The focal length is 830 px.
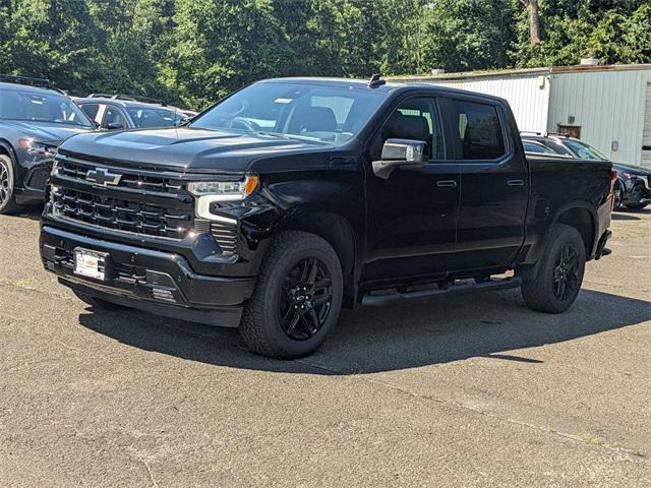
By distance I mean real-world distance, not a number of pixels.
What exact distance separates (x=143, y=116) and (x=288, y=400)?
402 inches

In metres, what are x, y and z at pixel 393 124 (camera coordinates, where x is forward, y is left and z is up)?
(6.23, -0.51, 0.90)

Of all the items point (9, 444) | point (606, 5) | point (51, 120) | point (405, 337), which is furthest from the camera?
point (606, 5)

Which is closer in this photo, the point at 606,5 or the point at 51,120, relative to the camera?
the point at 51,120

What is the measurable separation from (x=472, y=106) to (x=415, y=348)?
226 centimetres

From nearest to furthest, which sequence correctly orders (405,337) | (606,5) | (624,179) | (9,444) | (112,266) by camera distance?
(9,444) → (112,266) → (405,337) → (624,179) → (606,5)

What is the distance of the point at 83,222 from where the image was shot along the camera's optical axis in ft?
18.3

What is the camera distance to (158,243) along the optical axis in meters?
5.16

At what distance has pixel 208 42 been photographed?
176ft

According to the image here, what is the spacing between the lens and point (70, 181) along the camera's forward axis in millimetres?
5664

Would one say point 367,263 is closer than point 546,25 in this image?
Yes

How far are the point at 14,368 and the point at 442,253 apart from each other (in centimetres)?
331

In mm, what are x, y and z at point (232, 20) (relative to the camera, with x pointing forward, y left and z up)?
(53469, 6004, 14403)

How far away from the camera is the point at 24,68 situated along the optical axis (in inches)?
1693

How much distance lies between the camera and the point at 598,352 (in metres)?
6.59

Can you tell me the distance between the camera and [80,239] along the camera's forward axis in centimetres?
548

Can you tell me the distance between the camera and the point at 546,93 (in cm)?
2462

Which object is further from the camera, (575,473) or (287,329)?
(287,329)

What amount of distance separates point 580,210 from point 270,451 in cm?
522

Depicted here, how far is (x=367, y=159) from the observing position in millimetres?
5887

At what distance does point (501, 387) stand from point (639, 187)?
16.2m

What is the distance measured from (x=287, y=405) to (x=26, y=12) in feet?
152

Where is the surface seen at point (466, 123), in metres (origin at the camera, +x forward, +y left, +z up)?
(6.98, -1.19, 1.02)
